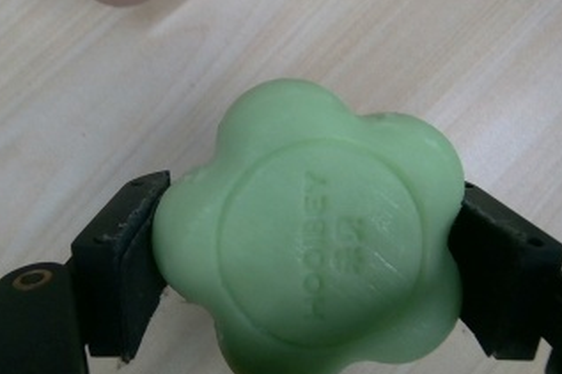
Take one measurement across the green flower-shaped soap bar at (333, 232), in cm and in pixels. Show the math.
True size ~ 5.8 cm
Edges: (155, 232), (447, 232)
Apparent size = 447 - 155 = 292 px
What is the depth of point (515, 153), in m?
0.160
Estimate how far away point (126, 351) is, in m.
0.070
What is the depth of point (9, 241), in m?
0.149
